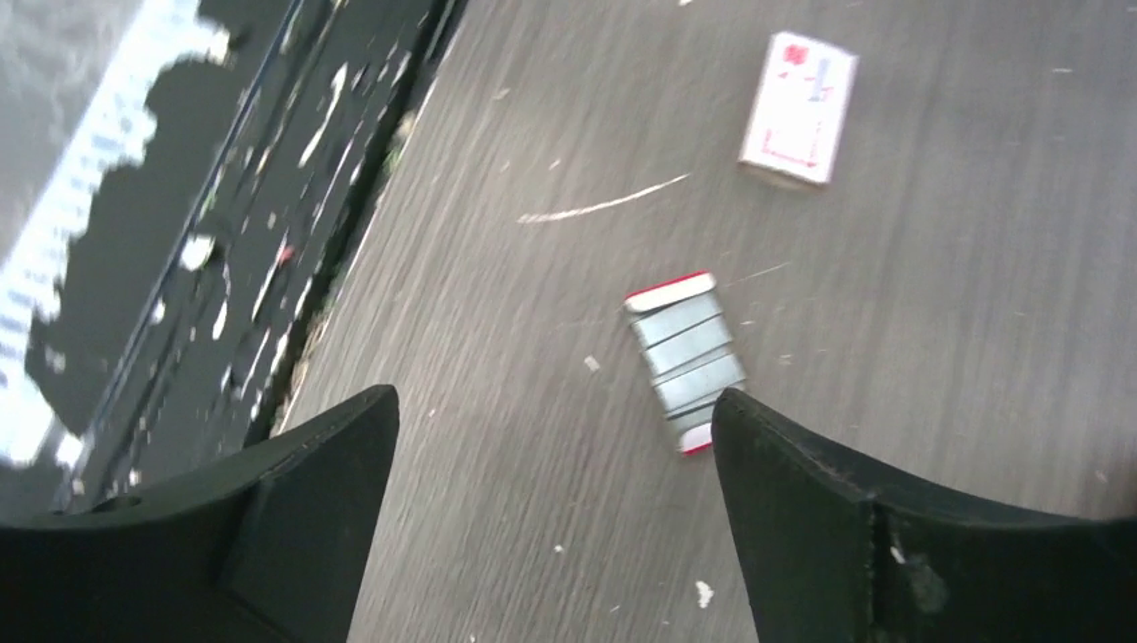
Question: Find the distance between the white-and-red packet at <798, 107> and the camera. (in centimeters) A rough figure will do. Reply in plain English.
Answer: The depth of the white-and-red packet at <798, 107> is 26 centimeters.

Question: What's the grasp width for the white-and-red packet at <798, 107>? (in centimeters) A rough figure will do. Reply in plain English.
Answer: The real-world width of the white-and-red packet at <798, 107> is close to 4 centimeters.

